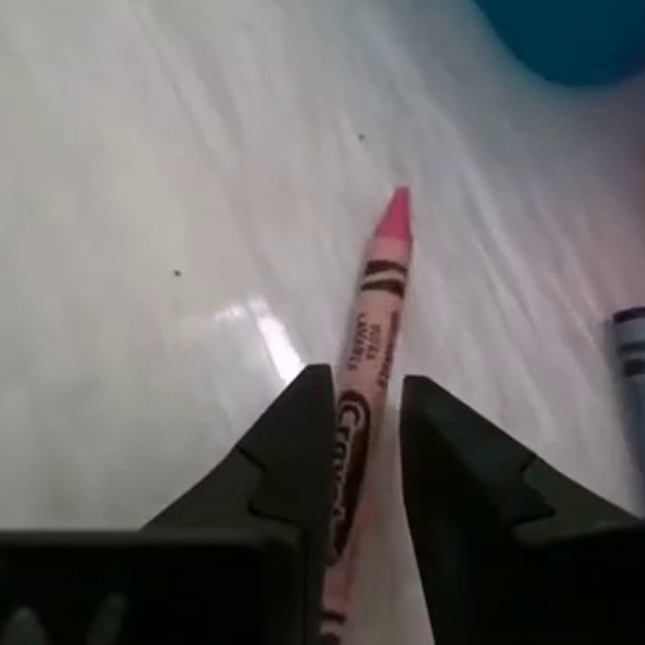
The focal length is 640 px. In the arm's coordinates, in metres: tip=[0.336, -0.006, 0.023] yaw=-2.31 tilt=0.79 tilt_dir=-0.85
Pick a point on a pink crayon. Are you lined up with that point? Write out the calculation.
Pink crayon: pixel (367, 340)
Where the gripper would land if lowered vertically: (356, 407)
Offset right in the image ≈ 0.003 m
Offset up in the image ≈ 0.012 m
Image right, in the arm's axes = (cos(yaw), sin(yaw)) = (cos(-2.31), sin(-2.31)) = (-0.674, -0.739)
Image up, in the arm's axes = (-sin(yaw), cos(yaw)) = (0.739, -0.674)
Move = offset right × image right + offset up × image up = 0.003 × (-0.674, -0.739) + 0.012 × (0.739, -0.674) = (0.007, -0.010) m
New position = tip + move = (0.336, -0.006) + (0.007, -0.010) = (0.343, -0.016) m
Length of the move = √(0.007² + (-0.010)²) = 0.012 m
Lined up (within 0.02 m)? 0.012 < 0.02, so yes
